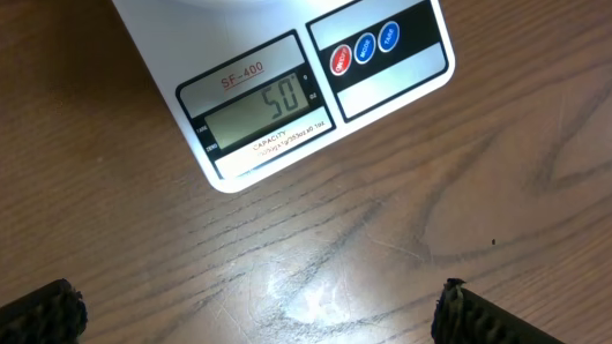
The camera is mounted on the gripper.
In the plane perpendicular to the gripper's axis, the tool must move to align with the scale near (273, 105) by 0 cm right and 2 cm up.
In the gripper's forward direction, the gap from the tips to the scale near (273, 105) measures 12 cm.
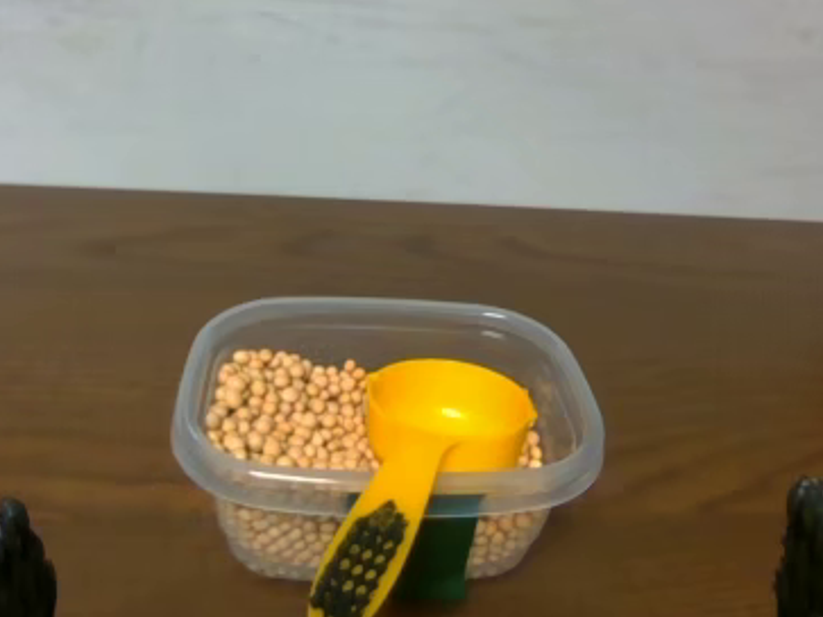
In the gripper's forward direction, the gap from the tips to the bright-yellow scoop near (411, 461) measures 13 cm.
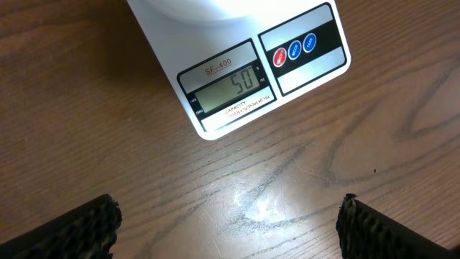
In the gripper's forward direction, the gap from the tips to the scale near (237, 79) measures 12 cm.
